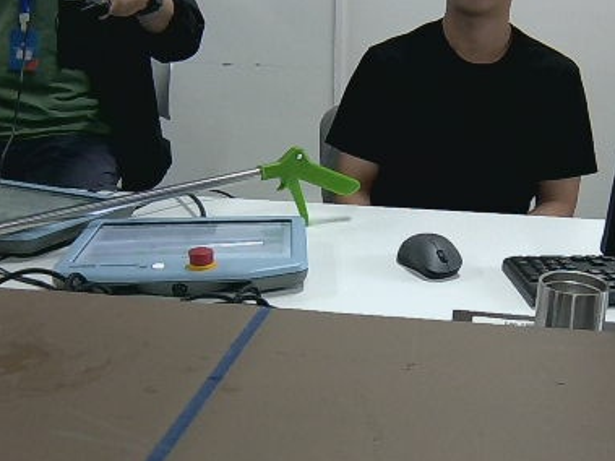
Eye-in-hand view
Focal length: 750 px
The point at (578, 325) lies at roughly 23 inches from the camera.
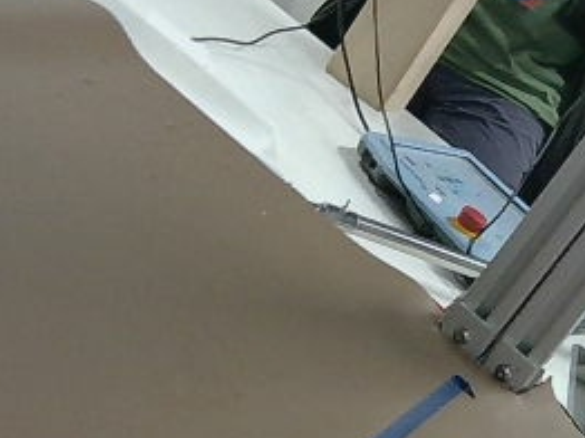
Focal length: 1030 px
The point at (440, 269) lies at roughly 39 inches from the camera.
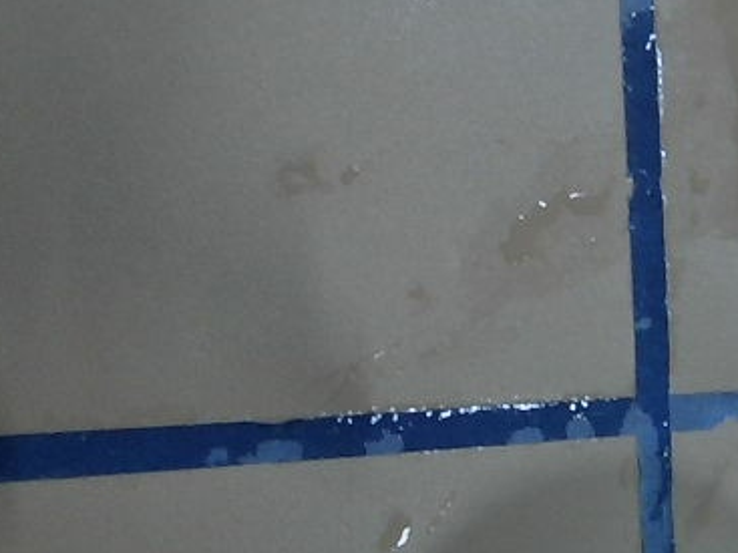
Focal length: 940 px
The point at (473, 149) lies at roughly 9 inches from the camera.
